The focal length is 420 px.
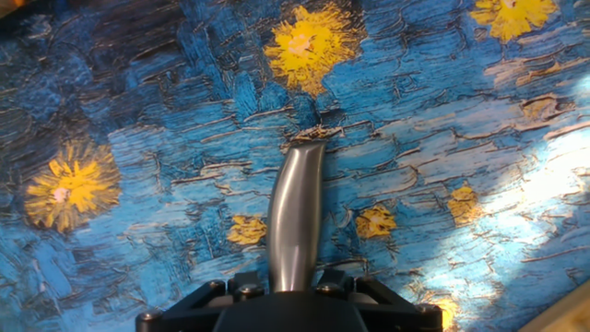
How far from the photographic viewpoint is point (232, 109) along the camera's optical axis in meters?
0.256

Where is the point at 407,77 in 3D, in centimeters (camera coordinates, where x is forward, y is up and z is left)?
(25.1, 5.1, -6.6)

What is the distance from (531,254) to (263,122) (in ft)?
0.608

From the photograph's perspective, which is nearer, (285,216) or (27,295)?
(285,216)

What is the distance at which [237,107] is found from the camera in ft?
0.839

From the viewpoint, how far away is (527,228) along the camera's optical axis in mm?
258

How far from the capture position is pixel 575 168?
253 millimetres

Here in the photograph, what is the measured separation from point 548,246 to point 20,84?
1.117 feet

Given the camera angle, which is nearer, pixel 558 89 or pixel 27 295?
pixel 558 89

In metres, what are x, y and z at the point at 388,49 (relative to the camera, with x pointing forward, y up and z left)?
(0.250, 0.067, -0.054)

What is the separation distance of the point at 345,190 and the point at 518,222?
4.26 inches

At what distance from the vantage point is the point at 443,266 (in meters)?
0.261

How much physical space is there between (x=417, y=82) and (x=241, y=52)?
10.7 cm

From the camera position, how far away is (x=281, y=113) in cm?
25.5

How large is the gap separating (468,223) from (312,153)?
0.107 m

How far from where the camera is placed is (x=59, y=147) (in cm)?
26.2

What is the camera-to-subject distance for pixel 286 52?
0.825 ft

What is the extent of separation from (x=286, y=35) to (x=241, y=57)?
30 mm

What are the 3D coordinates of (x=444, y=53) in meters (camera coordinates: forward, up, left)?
(0.249, 0.065, -0.087)

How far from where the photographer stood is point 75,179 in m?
0.263
